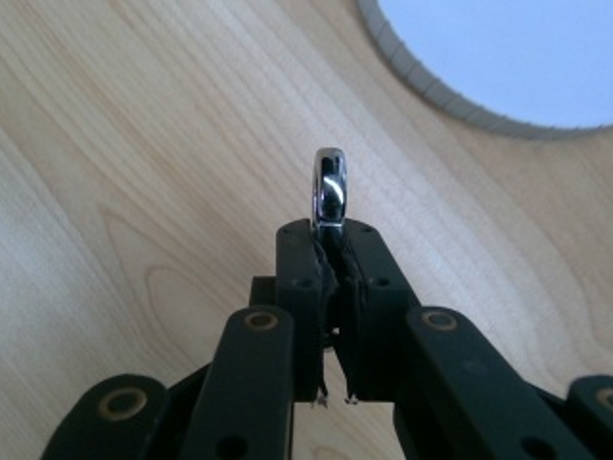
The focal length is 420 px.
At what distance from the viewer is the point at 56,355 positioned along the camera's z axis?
0.525 feet

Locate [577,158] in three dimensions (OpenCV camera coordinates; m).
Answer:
(0.117, -0.031, 0.184)

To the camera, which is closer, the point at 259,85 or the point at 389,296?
the point at 389,296

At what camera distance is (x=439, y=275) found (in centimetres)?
17.6

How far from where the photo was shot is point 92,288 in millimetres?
163

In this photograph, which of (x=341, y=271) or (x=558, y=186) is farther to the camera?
(x=558, y=186)

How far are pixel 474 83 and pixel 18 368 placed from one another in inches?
8.37

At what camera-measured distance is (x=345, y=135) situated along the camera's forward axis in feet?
0.57

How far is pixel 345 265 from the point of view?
0.09 m

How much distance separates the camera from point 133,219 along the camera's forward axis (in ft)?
0.54

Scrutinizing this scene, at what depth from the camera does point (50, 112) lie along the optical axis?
16.4 centimetres

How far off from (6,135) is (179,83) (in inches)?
2.86

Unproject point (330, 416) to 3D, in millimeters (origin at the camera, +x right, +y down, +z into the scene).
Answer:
(10, 76, 169)

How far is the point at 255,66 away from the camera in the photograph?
0.17m

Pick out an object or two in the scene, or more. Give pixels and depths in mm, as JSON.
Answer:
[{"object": "white plate", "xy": [537, 58], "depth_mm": 170}]

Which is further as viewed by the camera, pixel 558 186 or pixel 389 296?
pixel 558 186

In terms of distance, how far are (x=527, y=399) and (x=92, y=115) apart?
174mm

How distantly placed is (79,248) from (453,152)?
159 millimetres
